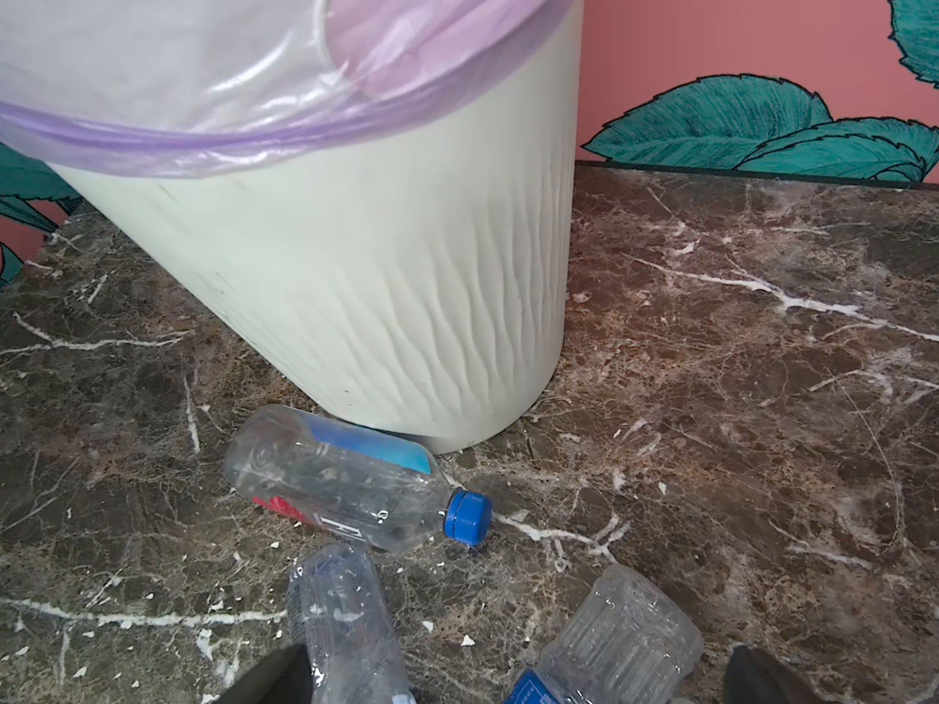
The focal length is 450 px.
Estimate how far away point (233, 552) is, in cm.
33.9
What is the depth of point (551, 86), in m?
0.180
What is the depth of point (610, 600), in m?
0.239
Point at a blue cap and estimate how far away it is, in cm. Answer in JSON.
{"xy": [467, 520], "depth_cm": 28.1}
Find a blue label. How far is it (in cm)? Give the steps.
Pixel: (346, 436)
Edge pixels: (308, 424), (429, 461)
Span in pixels = sqrt((429 - 308)^2 + (461 - 424)^2) = 127 px
Physical span: about 8.6 cm
Distance from the camera = focal length * physical span / span in pixels = 450 * 8.6 / 127 = 30.5 cm
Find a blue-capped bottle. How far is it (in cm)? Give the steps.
Pixel: (346, 478)
Edge pixels: (232, 443), (489, 524)
Span in pixels = sqrt((489 - 232)^2 + (524 - 443)^2) = 269 px
Physical span: about 18.3 cm
Distance from the camera = focal length * physical span / span in pixels = 450 * 18.3 / 269 = 30.6 cm
